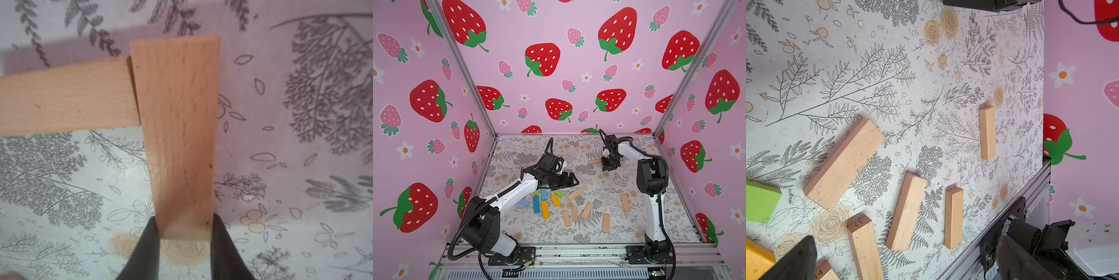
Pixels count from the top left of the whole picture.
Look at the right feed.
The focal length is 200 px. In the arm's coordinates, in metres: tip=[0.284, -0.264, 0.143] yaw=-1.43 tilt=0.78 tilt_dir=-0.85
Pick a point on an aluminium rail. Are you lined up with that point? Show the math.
Aluminium rail: at (967, 258)
Where the gripper would land, going straight down: (829, 181)
Gap right in the image ≈ 0.254 m
Gap up in the image ≈ -0.196 m
Image right, in the arm's axes = (cos(yaw), sin(yaw)) = (cos(-1.43), sin(-1.43)) = (0.140, -0.990)
Image up, in the arm's axes = (-sin(yaw), cos(yaw)) = (0.990, 0.140)
Move = gap right × image right + gap up × image up = 0.254 × (0.140, -0.990) + (-0.196) × (0.990, 0.140) = (-0.158, -0.279) m
Target = tip + move = (0.284, -0.264) + (-0.158, -0.279) = (0.126, -0.543) m
Length of the move = √((-0.158)² + (-0.279)²) = 0.321 m
Lined up (within 0.02 m)? 0.321 ≥ 0.02, so no
